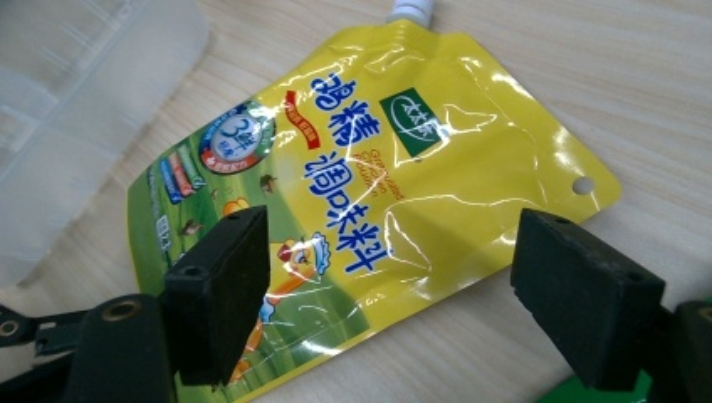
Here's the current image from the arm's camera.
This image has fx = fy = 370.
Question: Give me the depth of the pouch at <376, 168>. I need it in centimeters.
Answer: I'd say 16 centimeters.

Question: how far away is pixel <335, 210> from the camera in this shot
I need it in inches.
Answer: Around 6 inches.

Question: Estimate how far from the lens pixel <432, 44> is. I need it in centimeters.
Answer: Close to 18 centimeters.

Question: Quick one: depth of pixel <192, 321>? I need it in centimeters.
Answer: About 7 centimeters from the camera.

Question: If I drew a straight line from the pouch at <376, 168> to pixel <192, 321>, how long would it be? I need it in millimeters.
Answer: ~109 millimeters

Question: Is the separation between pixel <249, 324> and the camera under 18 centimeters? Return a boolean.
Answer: true

